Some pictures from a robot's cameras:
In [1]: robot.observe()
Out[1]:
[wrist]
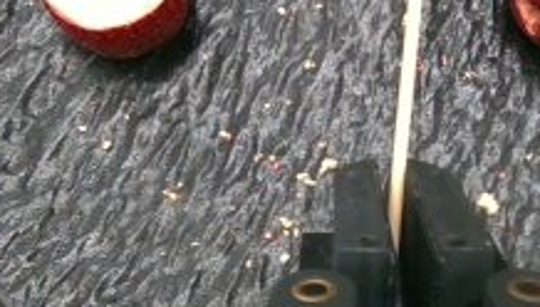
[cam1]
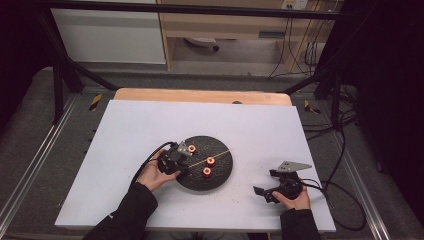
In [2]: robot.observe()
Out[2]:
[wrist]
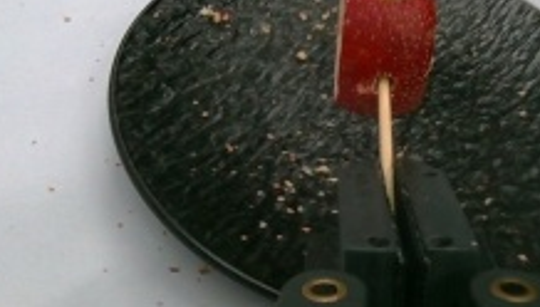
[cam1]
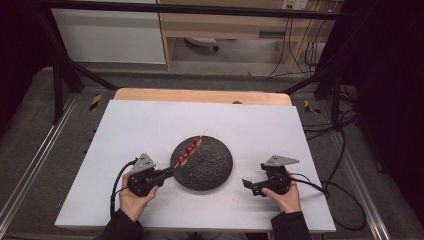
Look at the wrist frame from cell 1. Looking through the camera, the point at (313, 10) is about 13 cm away.
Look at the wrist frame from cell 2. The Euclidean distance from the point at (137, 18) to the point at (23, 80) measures 5 cm.
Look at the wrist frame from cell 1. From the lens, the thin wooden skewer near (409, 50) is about 12 cm away.
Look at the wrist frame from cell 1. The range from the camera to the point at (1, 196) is 12 cm.
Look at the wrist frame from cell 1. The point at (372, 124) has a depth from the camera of 12 cm.
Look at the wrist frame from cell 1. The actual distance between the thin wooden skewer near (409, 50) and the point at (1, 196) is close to 9 cm.
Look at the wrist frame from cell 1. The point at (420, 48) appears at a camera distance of 12 cm.
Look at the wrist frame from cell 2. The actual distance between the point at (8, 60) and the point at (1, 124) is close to 4 cm.
